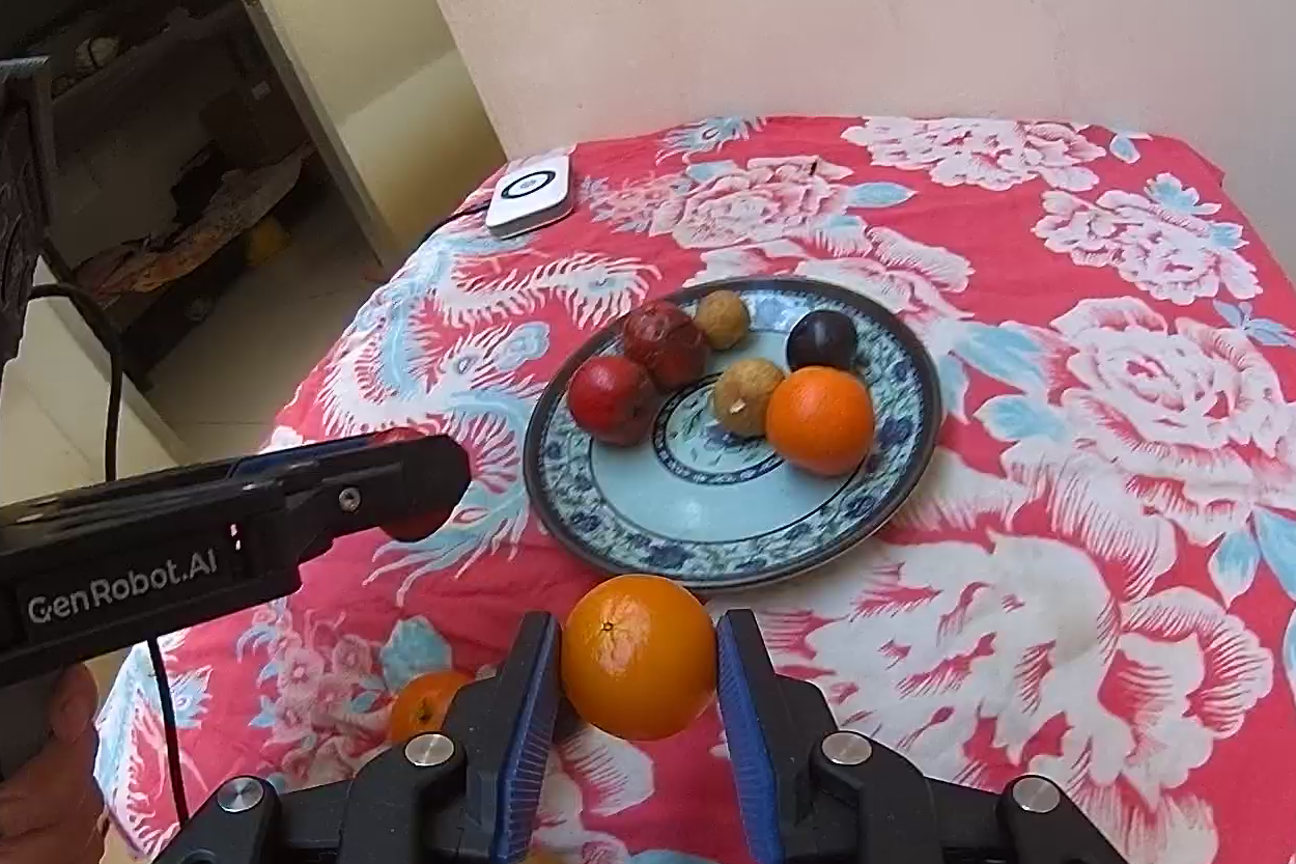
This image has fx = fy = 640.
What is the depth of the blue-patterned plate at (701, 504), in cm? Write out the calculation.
Actual size ≈ 14.6 cm
Opposite edges: (524, 464), (940, 404)
Size in the image = √((940 − 524)² + (464 − 404)²) = 420 px
Distance = focal length × actual size ÷ size in the image = 640 × 14.6 ÷ 420 = 22.2 cm
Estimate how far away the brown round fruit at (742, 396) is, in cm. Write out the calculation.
Actual size ≈ 2.6 cm
Opposite edges: (730, 432), (757, 358)
Size in the image = √((757 − 730)² + (432 − 358)²) = 79 px
Distance = focal length × actual size ÷ size in the image = 640 × 2.6 ÷ 79 = 21.1 cm
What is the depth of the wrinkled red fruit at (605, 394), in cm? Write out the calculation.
Actual size ≈ 3.1 cm
Opposite edges: (571, 378), (650, 417)
Size in the image = √((650 − 571)² + (417 − 378)²) = 88 px
Distance = focal length × actual size ÷ size in the image = 640 × 3.1 ÷ 88 = 22.5 cm
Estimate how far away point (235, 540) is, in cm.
8.8
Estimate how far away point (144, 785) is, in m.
0.192
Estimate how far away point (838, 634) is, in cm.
16.8
